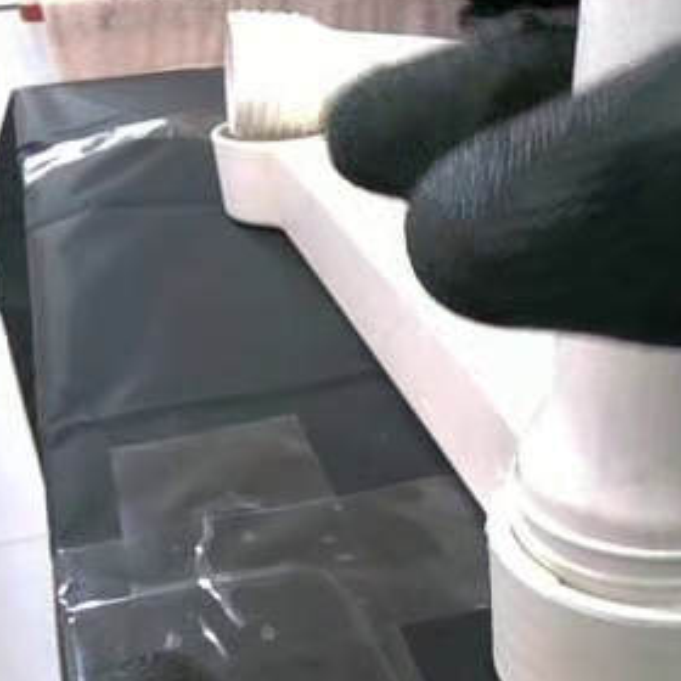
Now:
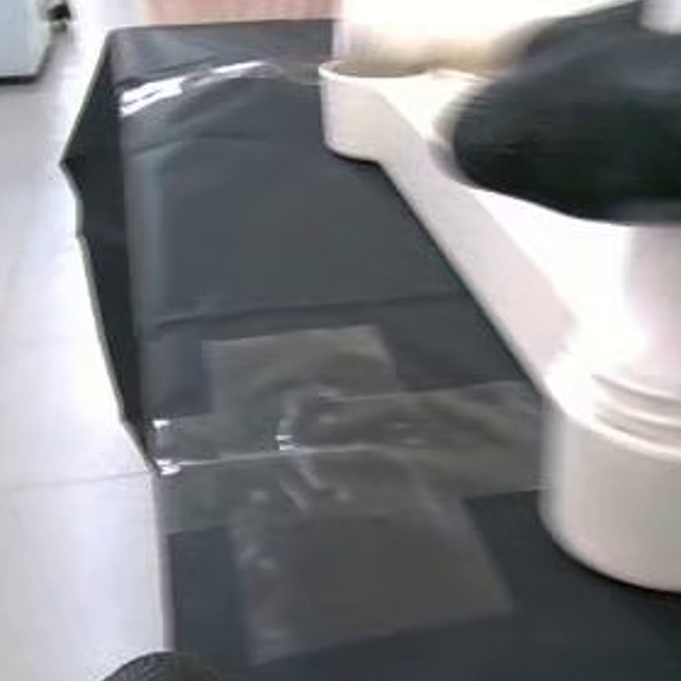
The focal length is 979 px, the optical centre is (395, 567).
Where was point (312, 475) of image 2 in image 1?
[234, 609]
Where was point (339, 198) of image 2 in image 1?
[244, 269]
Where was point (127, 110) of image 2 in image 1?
[30, 178]
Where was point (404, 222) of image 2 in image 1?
[324, 291]
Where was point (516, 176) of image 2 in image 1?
moved
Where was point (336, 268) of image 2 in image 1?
[253, 351]
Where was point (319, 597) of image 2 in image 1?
out of view
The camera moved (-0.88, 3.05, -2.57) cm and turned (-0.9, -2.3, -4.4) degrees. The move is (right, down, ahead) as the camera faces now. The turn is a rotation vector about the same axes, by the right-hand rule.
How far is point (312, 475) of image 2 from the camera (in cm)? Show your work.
In image 1: (234, 609)
Lens distortion: small
With the camera's turn undone = (234, 609) rotated by (0.9, 2.3, 4.4) degrees = (272, 583)
Parallax in y = 583 - 475 = 108 px
Pixels from centre = 583 - 567 = 16 px
Depth = (focal length * move down - pixels from centre * move ahead) / parallax = (979 * 3.05 - 16 * (-2.57)) / 108 = (2985.95 - (-41.12)) / 108 = 3027.07 / 108 = 28.0 cm
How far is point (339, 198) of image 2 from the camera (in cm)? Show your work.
In image 1: (244, 269)
Lens distortion: small
With the camera's turn undone = (244, 269) rotated by (0.9, 2.3, 4.4) degrees = (307, 244)
Parallax in y = 244 - 198 = 46 px
Pixels from centre = 244 - 567 = -323 px
Depth = (focal length * move down - pixels from centre * move ahead) / parallax = (979 * 3.05 - (-323) * (-2.57)) / 46 = (2985.95 - 830.11) / 46 = 2155.84 / 46 = 46.9 cm
